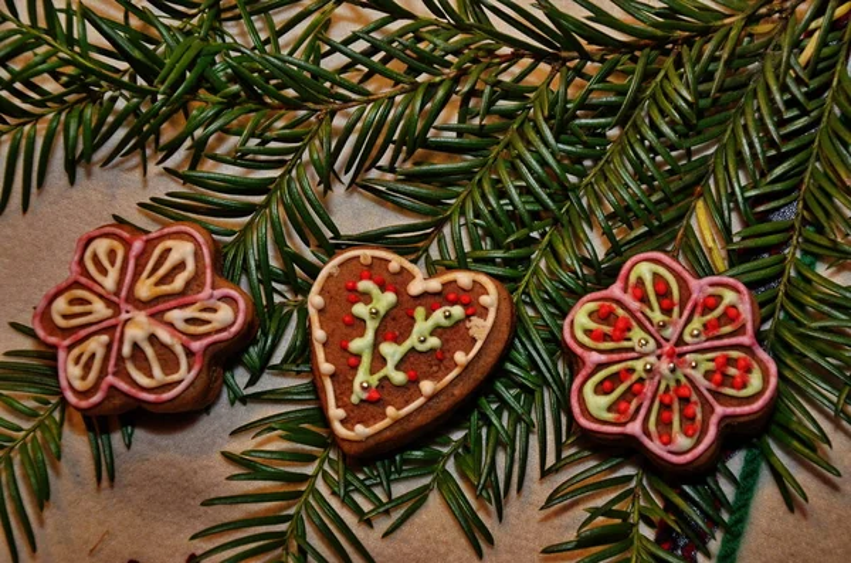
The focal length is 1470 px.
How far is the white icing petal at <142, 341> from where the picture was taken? 0.42 metres
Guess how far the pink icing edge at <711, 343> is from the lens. 0.40 metres
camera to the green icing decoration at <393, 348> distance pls 0.41 metres
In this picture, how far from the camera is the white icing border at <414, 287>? 0.41 metres
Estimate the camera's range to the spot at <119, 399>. 0.42 metres
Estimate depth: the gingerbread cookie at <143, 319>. 0.42 metres
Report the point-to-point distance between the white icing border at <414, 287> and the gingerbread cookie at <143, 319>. 0.08 metres
